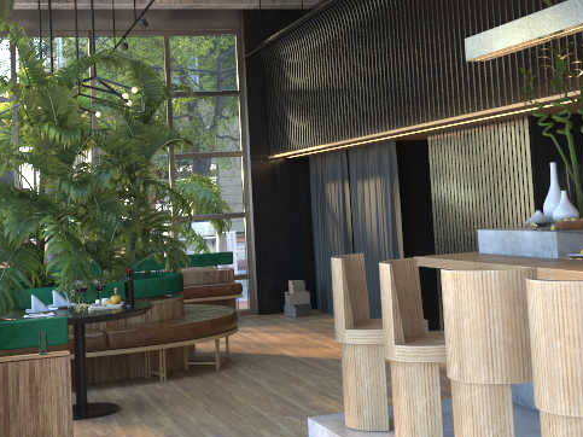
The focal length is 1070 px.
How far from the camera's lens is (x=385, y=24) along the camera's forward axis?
9929 mm

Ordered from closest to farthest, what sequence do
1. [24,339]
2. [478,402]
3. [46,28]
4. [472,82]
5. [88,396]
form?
[478,402] → [24,339] → [472,82] → [88,396] → [46,28]

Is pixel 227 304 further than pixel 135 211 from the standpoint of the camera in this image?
Yes

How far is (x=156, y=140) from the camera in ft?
33.5

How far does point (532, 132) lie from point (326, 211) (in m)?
5.33

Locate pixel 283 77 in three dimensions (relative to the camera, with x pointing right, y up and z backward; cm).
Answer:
(-11, 177, -1343)

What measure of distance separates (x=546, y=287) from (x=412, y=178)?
7572 mm

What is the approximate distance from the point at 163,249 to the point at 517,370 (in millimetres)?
6069

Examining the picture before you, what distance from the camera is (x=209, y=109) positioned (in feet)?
46.7

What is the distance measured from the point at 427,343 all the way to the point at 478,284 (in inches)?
34.1

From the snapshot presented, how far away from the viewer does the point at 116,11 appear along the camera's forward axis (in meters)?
13.8

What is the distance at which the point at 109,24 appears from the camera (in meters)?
13.8

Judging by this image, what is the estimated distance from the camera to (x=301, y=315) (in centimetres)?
1364

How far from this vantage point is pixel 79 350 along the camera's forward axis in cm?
811

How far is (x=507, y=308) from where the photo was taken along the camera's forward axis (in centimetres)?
458

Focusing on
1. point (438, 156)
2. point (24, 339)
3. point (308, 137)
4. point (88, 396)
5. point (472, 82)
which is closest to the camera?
point (24, 339)

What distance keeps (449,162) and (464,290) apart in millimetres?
5425

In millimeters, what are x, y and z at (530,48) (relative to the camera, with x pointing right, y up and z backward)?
(1664, 1177, -7324)

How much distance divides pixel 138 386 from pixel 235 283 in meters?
4.60

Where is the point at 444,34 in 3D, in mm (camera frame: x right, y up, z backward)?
(1259, 1511, -8671)

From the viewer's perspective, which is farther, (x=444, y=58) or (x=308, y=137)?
(x=308, y=137)

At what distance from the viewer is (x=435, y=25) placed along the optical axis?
8867 millimetres

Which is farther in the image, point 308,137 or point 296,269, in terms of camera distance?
point 296,269
